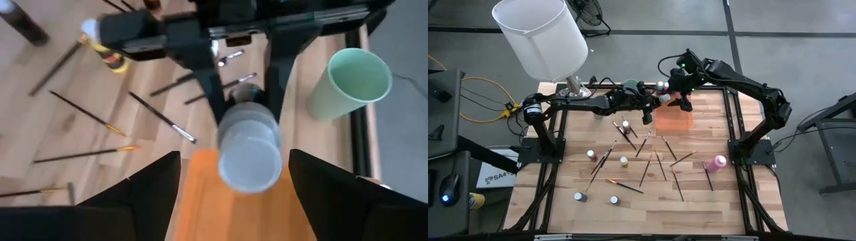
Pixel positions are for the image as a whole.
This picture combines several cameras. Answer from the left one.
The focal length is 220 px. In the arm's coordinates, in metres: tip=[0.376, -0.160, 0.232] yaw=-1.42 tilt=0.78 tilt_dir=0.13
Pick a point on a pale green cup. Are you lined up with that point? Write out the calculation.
Pale green cup: at (351, 84)
Spot straight below the gripper: (239, 157)
Error right in the image ~ 0.196 m
Error up in the image ~ 0.159 m
Image right, in the arm's axes = (cos(yaw), sin(yaw)) = (cos(-1.42), sin(-1.42)) = (0.150, -0.989)
Image up, in the arm's axes = (-sin(yaw), cos(yaw)) = (0.989, 0.150)
Move = error right * image right + error up * image up = 0.196 * (0.150, -0.989) + 0.159 * (0.989, 0.150) = (0.187, -0.170) m
Target = tip + move = (0.376, -0.160) + (0.187, -0.170) = (0.563, -0.330) m
Length of the move = sqrt(0.187**2 + (-0.170)**2) = 0.253 m
Lined up (within 0.02 m)? 0.253 >= 0.02, so no
